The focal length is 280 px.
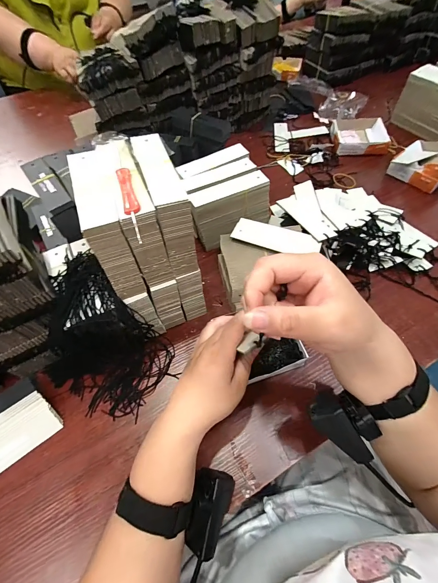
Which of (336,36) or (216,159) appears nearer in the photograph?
(216,159)

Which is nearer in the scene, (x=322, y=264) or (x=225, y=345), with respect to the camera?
(x=322, y=264)

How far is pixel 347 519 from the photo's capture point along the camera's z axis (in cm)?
34.4

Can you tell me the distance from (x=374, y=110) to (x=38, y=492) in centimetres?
106.8

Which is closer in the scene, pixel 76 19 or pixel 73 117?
pixel 73 117

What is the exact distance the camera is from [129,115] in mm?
580

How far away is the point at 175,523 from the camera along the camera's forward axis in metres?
0.251

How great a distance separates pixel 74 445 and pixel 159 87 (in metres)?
0.652

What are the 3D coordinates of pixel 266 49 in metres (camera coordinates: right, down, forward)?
(0.102, -0.514, 0.594)

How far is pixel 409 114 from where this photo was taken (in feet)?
2.291

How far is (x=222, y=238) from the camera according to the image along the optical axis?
1.413 feet

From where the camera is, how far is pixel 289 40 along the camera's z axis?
0.970 meters

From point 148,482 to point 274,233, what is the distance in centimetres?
35.2

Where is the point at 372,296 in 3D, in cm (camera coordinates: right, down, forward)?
(24.0, 0.7, 43.8)

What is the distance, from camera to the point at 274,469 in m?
0.324

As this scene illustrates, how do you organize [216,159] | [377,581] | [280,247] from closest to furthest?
[377,581], [280,247], [216,159]

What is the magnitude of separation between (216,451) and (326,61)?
3.336 ft

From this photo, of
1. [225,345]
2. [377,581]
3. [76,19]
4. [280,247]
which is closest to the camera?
[377,581]

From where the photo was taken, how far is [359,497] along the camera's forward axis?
38.9 cm

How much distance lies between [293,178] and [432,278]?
1.097ft

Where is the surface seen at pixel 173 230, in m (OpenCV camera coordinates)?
(-0.047, -0.063, 0.288)

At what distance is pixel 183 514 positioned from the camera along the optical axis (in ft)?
0.855

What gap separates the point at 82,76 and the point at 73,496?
0.651m
